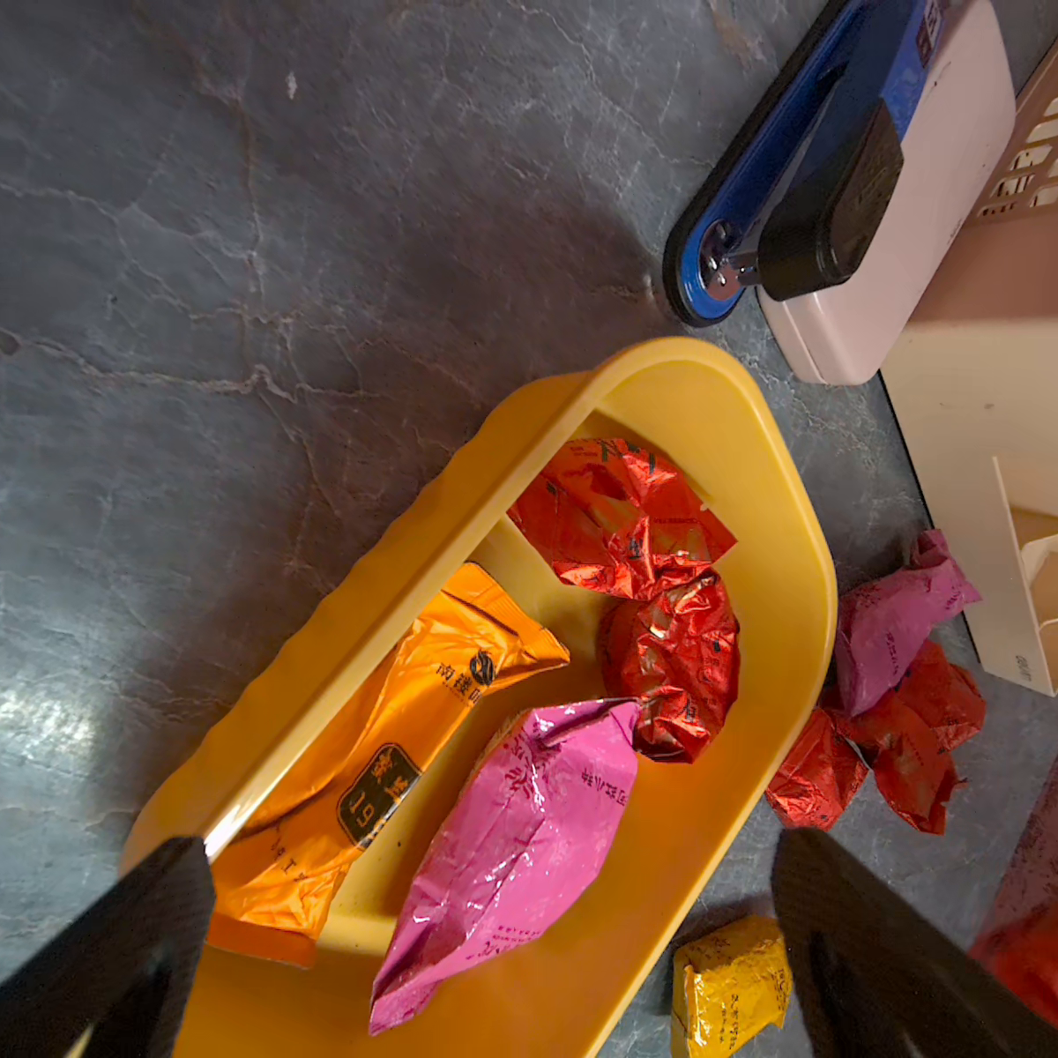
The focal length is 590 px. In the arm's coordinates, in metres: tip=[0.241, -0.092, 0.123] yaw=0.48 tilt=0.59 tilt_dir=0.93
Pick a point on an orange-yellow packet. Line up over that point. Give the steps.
Orange-yellow packet: at (473, 644)
Where the gripper would land: (312, 619)
Error right in the picture ~ 0.038 m
Error up in the picture ~ -0.002 m
Picture right, in the arm's axes = (cos(yaw), sin(yaw)) = (cos(0.48), sin(0.48)) = (0.887, 0.462)
Picture up, in the arm's axes = (-sin(yaw), cos(yaw)) = (-0.462, 0.887)
Move = error right * picture right + error up * picture up = 0.038 * (0.887, 0.462) + (-0.002) * (-0.462, 0.887) = (0.035, 0.016) m
Goal = tip + move = (0.241, -0.092) + (0.035, 0.016) = (0.276, -0.076) m
Length of the move = sqrt(0.035**2 + 0.016**2) = 0.038 m
Lined up before the move (within 0.02 m)? 0.038 >= 0.02, so no
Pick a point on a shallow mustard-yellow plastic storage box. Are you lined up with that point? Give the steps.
Shallow mustard-yellow plastic storage box: at (543, 1001)
Where the gripper would land: (312, 619)
Error right in the picture ~ 0.060 m
Error up in the picture ~ -0.133 m
Picture right, in the arm's axes = (cos(yaw), sin(yaw)) = (cos(0.48), sin(0.48)) = (0.887, 0.462)
Picture up, in the arm's axes = (-sin(yaw), cos(yaw)) = (-0.462, 0.887)
Move = error right * picture right + error up * picture up = 0.060 * (0.887, 0.462) + (-0.133) * (-0.462, 0.887) = (0.115, -0.090) m
Goal = tip + move = (0.241, -0.092) + (0.115, -0.090) = (0.356, -0.182) m
Length of the move = sqrt(0.115**2 + (-0.090)**2) = 0.146 m
Lined up (within 0.02 m)? 0.146 >= 0.02, so no
